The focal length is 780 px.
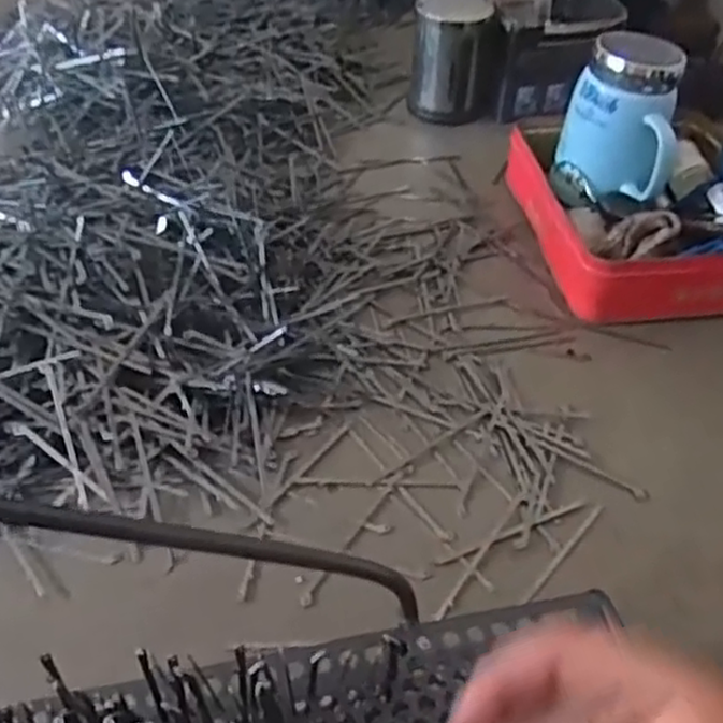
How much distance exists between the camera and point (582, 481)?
20.12 inches

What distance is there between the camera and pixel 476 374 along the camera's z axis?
0.572 metres

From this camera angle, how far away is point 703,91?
182.5cm

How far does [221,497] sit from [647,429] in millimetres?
295

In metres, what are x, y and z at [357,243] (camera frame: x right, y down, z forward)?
(-0.003, -0.100, 0.670)

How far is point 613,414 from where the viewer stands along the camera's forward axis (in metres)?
0.550

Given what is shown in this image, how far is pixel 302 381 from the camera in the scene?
1.821ft

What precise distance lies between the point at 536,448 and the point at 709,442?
0.123 m

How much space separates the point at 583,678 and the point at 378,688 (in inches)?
4.75

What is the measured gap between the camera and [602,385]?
22.68 inches

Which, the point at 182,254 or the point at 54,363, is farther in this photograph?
the point at 182,254

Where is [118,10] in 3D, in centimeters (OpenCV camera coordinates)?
(-25.4, -36.7, 83.9)

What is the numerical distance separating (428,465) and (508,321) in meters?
0.164

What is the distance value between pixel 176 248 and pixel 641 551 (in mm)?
387

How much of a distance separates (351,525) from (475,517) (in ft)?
0.256

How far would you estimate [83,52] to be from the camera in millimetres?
803

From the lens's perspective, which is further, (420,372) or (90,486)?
(420,372)

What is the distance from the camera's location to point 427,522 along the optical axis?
0.483 m

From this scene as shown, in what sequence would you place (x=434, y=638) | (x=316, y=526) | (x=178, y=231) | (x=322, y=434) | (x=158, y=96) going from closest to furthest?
(x=434, y=638) < (x=316, y=526) < (x=322, y=434) < (x=178, y=231) < (x=158, y=96)

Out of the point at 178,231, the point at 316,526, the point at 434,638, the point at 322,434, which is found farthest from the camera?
the point at 178,231

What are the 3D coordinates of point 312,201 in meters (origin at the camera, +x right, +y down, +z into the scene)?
(-0.045, -0.146, 0.723)

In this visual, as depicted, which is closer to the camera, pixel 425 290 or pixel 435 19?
pixel 425 290

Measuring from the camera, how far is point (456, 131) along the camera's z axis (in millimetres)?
880
